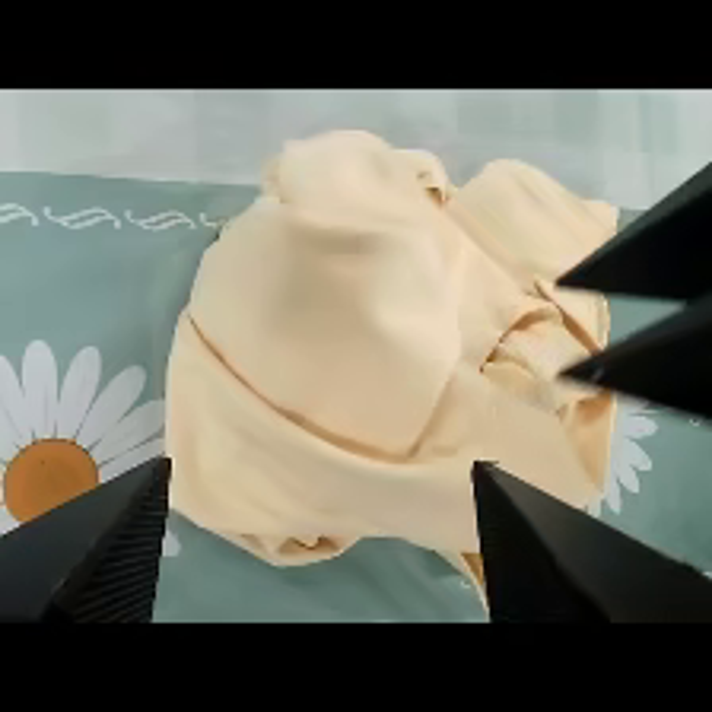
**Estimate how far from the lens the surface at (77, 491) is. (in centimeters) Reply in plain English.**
Seen from the camera, the surface at (77, 491) lies at a depth of 32 cm.

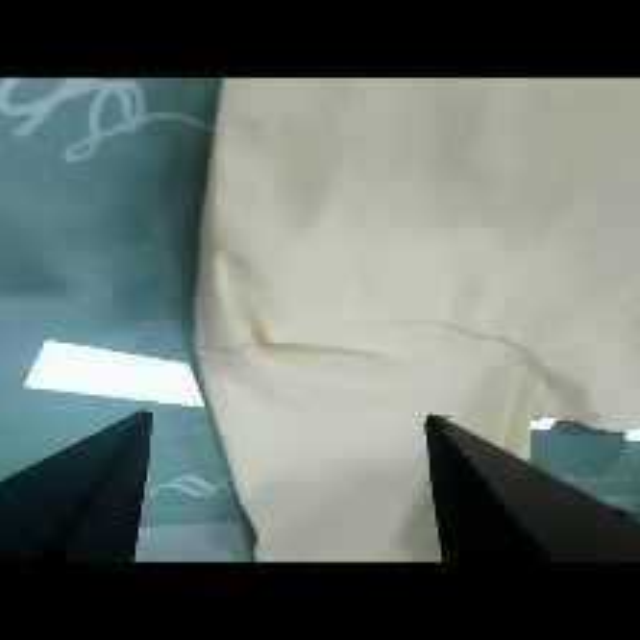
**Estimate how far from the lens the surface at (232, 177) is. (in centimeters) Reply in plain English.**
Seen from the camera, the surface at (232, 177) lies at a depth of 19 cm.

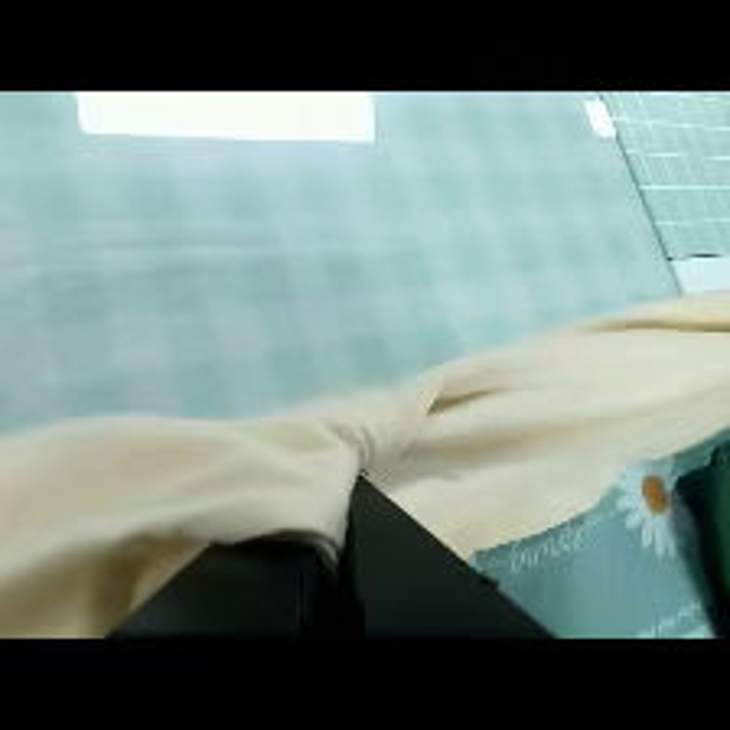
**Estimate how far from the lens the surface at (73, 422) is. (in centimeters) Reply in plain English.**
Seen from the camera, the surface at (73, 422) lies at a depth of 51 cm.

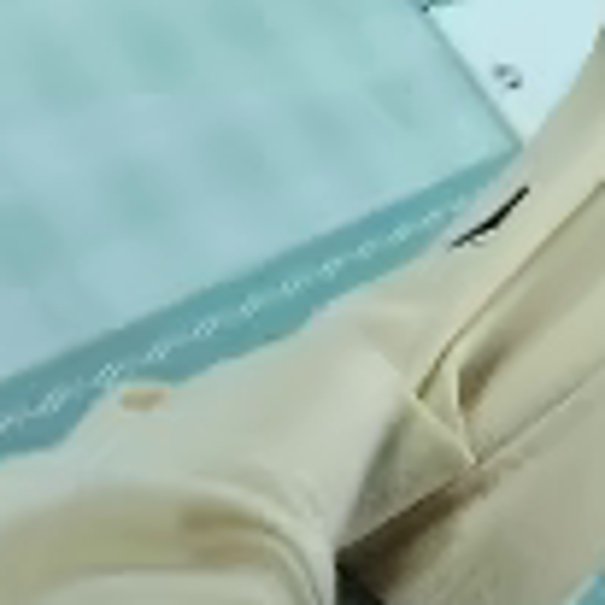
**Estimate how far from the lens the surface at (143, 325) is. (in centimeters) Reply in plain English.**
Seen from the camera, the surface at (143, 325) lies at a depth of 66 cm.

